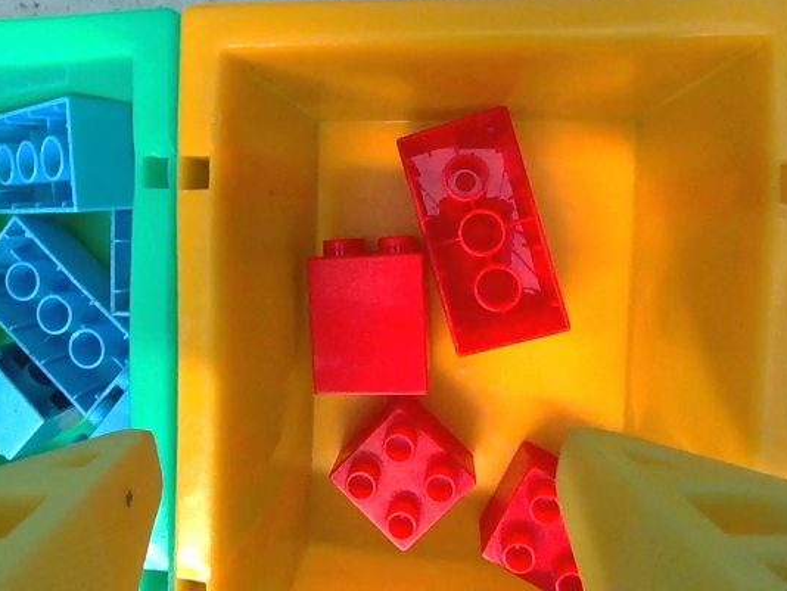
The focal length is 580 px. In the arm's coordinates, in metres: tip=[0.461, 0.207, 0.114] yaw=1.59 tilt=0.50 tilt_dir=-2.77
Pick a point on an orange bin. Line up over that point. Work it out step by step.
Orange bin: pixel (700, 223)
Spot straight below the gripper: (400, 372)
Error right in the image ≈ 0.070 m
Error up in the image ≈ 0.038 m
Image right, in the arm's axes = (cos(yaw), sin(yaw)) = (cos(1.59), sin(1.59)) = (-0.019, 1.000)
Image up, in the arm's axes = (-sin(yaw), cos(yaw)) = (-1.000, -0.019)
Move = error right × image right + error up × image up = 0.070 × (-0.019, 1.000) + 0.038 × (-1.000, -0.019) = (-0.039, 0.069) m
New position = tip + move = (0.461, 0.207) + (-0.039, 0.069) = (0.422, 0.276) m
Distance to move = √((-0.039)² + 0.069²) = 0.079 m
Lined up to begin with (within 0.02 m)? 0.079 ≥ 0.02, so no
